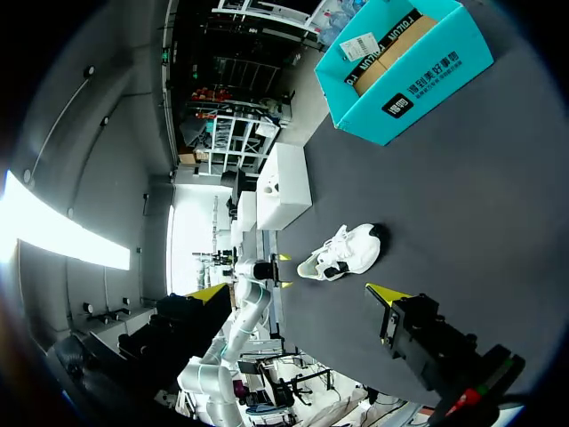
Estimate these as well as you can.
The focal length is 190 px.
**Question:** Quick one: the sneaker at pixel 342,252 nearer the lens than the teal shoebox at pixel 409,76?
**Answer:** no

